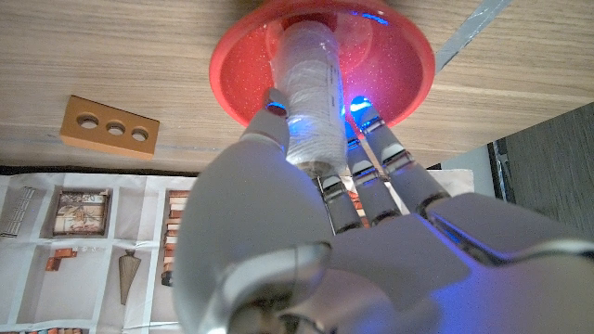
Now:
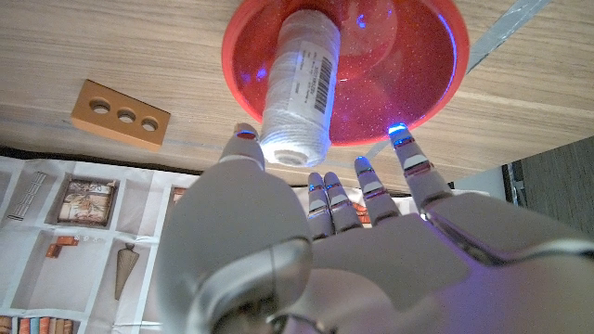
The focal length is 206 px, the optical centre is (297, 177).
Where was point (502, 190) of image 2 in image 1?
[488, 166]
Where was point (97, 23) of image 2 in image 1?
[80, 43]
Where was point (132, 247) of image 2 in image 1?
[132, 253]
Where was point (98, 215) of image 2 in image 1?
[95, 225]
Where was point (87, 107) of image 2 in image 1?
[75, 122]
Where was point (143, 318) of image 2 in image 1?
[151, 319]
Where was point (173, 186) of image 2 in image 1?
[167, 190]
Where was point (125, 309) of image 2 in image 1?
[133, 313]
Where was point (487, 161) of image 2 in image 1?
[467, 143]
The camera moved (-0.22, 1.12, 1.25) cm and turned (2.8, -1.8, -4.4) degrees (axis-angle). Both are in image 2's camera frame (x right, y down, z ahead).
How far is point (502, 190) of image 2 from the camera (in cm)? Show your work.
Same point in image 1: (488, 166)
Lens distortion: small
Without the rotation = (488, 166) rotated by (-2.8, 1.8, 4.4) degrees = (500, 191)
Parallax in x = 500 - 502 = -2 px, too small to triangulate
Estimated depth ~ 151.8 cm
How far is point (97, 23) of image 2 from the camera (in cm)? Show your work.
Same point in image 1: (80, 43)
Lens distortion: small, but non-square pixels can throw off triangulation
Estimated depth ~ 18.8 cm
